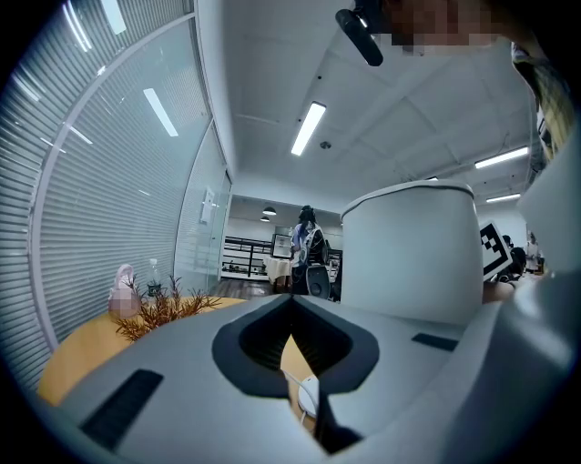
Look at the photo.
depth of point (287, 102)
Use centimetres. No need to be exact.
About 200 centimetres.
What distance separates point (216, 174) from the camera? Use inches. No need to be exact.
Depth: 73 inches.
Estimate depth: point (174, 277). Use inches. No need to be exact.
Maybe 41 inches.
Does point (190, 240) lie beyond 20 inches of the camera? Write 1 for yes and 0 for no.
1
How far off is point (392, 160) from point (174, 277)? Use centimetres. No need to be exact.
It comes to 511 centimetres.
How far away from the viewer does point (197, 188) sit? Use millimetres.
The depth is 1322 millimetres.
